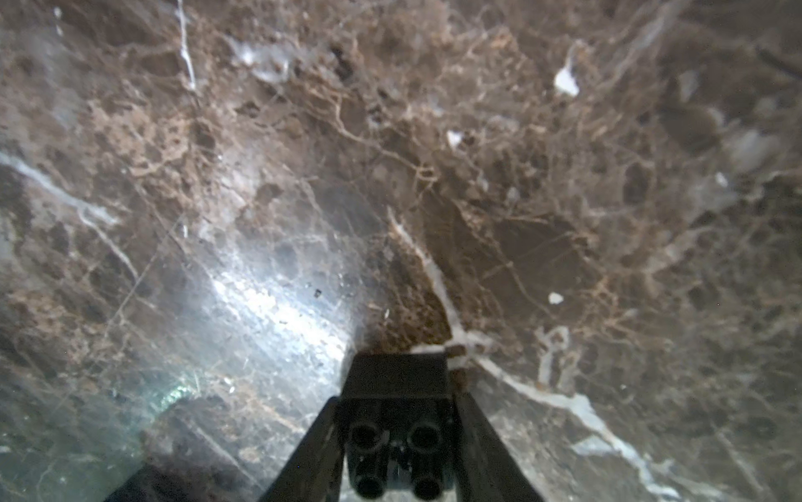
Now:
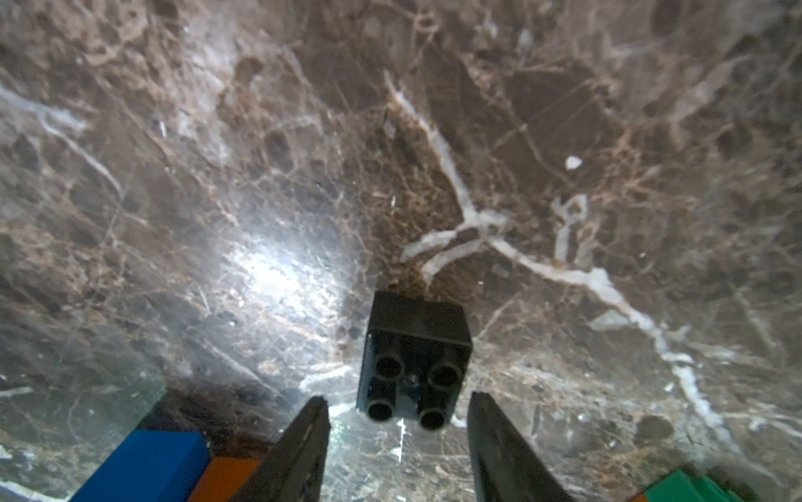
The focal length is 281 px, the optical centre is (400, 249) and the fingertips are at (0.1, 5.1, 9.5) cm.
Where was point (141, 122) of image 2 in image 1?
[167, 224]
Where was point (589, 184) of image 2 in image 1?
[570, 318]
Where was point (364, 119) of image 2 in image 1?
[366, 242]
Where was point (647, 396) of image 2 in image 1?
out of view
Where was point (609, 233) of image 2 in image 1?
[590, 363]
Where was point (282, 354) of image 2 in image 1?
[265, 443]
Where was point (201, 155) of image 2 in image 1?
[216, 256]
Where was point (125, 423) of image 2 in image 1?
[94, 495]
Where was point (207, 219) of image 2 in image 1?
[212, 311]
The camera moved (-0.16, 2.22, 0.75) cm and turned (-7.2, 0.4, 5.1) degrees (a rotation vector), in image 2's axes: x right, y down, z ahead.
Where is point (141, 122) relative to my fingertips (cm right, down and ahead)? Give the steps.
In image 1: (167, 224)
Lens distortion: small
Corrected for the turn = (167, 224) rotated by (7.2, -0.4, -5.1) degrees = (157, 209)
Shift in y = 209 - 122 = 87 px
Pixels from centre = 209 - 249 = -40 px
Depth = (focal length * move down - pixels from centre * move ahead) / shift = (281 * 2.22 - (-40) * 0.75) / 87 = (623.82 - (-30)) / 87 = 653.82 / 87 = 7.5 cm
Right of the camera ≈ -7.0 cm
Down from the camera ≈ -3.2 cm
Offset = (right, down, depth) - fingertips = (-7.0, -3.2, 7.5) - (0.1, 5.1, 9.5) = (-7.1, -8.3, -2.0) cm
Is that point where the fingertips would close? no
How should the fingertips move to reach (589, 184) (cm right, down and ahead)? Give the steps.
In image 1: (570, 318)
Lens distortion: small, but non-square pixels can throw off triangulation
Depth ≈ 8.3 cm
Right of the camera = (x - centre x) * depth / focal length = (589 - 400) * 8.3 / 281 = 5.6 cm
Down from the camera = (y - centre y) * depth / focal length = (184 - 249) * 8.3 / 281 = -1.9 cm
Offset = (right, down, depth) - fingertips = (5.6, -1.9, 8.3) - (0.1, 5.1, 9.5) = (5.5, -7.0, -1.2) cm
Is that point where the fingertips would close? no
